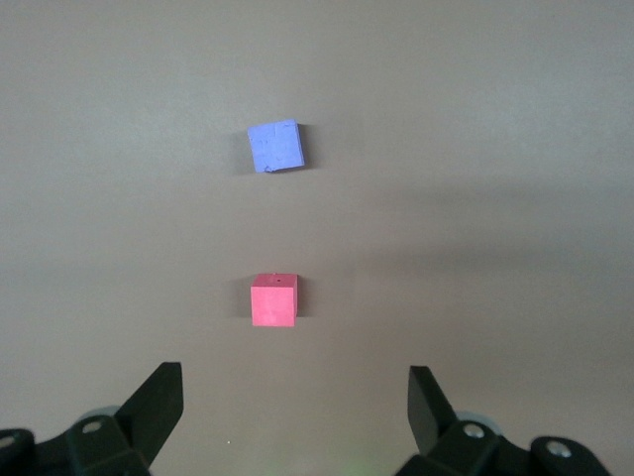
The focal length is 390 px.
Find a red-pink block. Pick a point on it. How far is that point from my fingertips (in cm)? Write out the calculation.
Where the fingertips would meet: pixel (296, 387), depth ≈ 16.4 cm
Red-pink block: pixel (273, 292), depth ≈ 53.5 cm
Forward = object depth - fingertip depth = 53.5 - 16.4 = 37.1 cm
Right of the fingertips ≈ -5.4 cm
Down from the fingertips ≈ 0.7 cm
Distance = sqrt(forward^2 + right^2 + down^2) = sqrt(37.1^2 + (-5.4)^2 + 0.7^2) = 37.5 cm
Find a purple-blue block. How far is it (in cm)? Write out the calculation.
Position in the image: (275, 146)
Edges: (252, 150), (299, 142)
Apparent span = sqrt((299 - 252)^2 + (150 - 142)^2) = 48 px
True span ≈ 6.2 cm
Depth = focal length * true span / apparent span = 390 * 6.2 / 48 = 50.4 cm
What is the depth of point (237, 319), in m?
0.608
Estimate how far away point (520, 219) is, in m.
0.566
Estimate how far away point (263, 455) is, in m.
0.663
